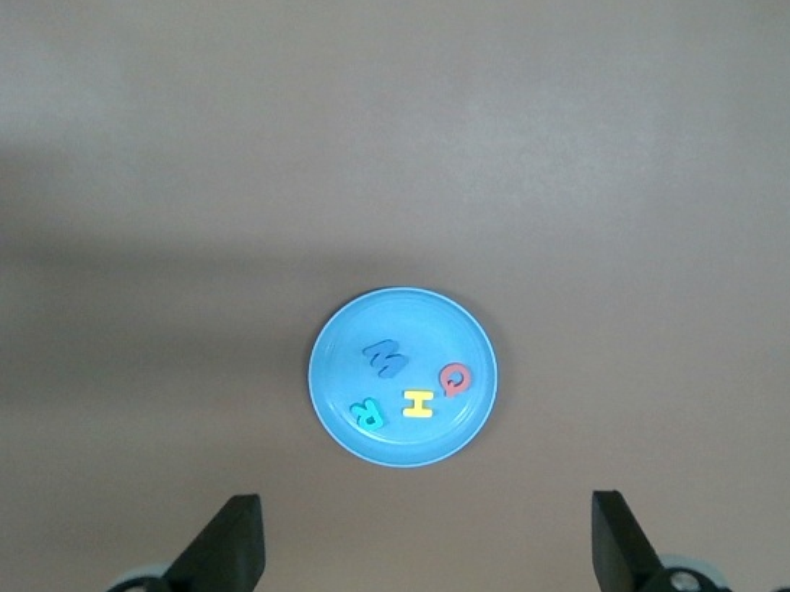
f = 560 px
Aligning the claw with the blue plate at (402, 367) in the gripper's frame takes 53 millimetres left and 67 millimetres down.
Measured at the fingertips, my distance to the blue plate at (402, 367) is 444 millimetres.
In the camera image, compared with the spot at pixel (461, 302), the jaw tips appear lower.
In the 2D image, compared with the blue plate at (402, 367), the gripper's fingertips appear lower.
